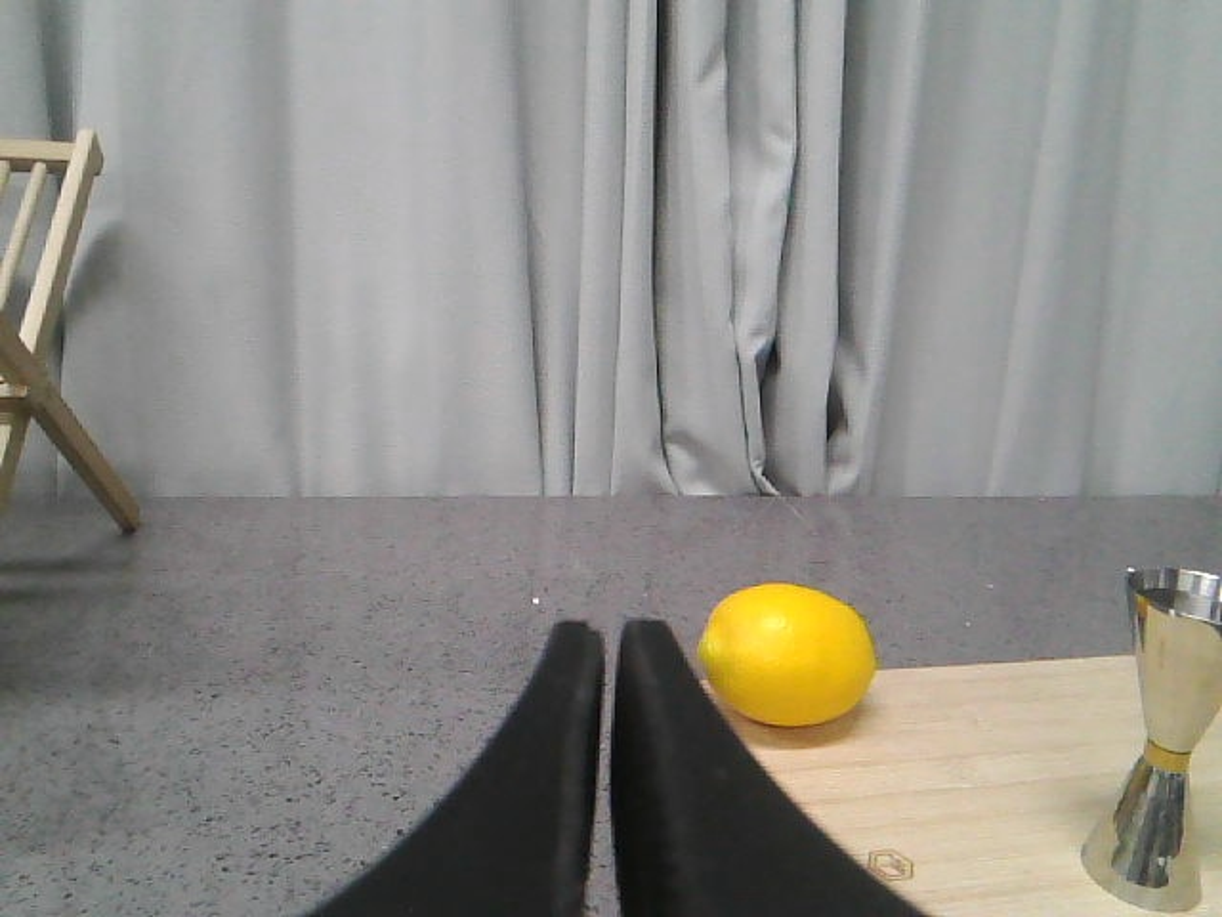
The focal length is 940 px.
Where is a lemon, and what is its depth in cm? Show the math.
Position in the image: (787, 656)
Endpoints: (707, 624), (867, 688)
Apparent size = √((867 − 707)² + (688 − 624)²) = 172 px
Real size ≈ 7.7 cm
Depth = focal length × real size ÷ apparent size = 940 × 7.7 ÷ 172 = 42.1 cm
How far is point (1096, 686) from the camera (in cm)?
49.8
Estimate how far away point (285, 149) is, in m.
0.718
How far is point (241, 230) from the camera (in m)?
0.705
